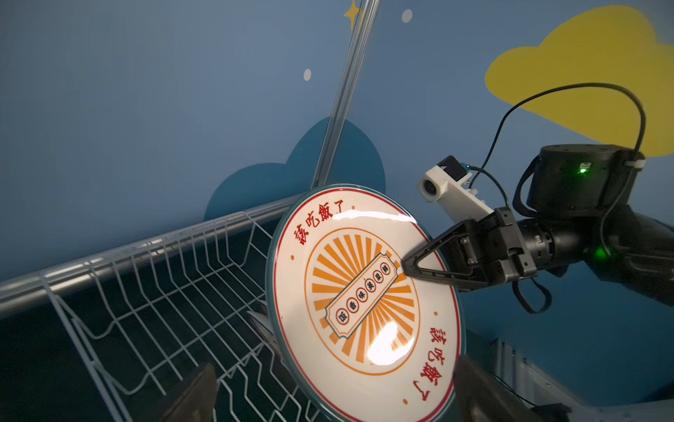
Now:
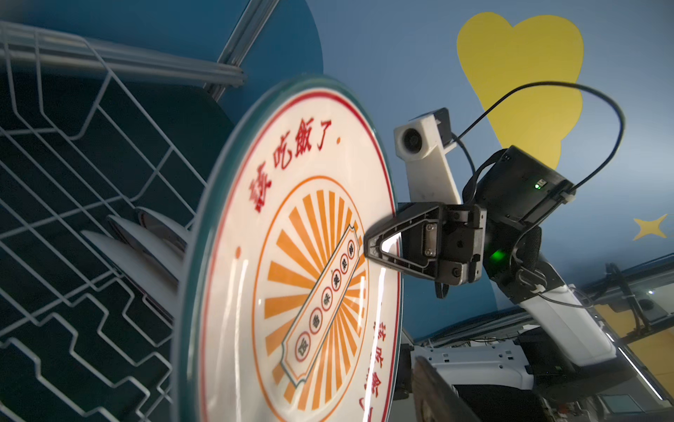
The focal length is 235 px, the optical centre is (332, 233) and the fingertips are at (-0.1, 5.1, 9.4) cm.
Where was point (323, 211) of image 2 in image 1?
[351, 245]
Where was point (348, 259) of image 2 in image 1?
[382, 274]
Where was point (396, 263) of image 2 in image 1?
[438, 276]
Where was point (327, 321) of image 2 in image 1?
[365, 308]
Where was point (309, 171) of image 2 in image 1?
[335, 226]
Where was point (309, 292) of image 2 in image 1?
[344, 287]
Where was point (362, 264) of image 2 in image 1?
[403, 280]
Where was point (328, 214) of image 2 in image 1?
[356, 247]
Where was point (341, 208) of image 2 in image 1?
[368, 243]
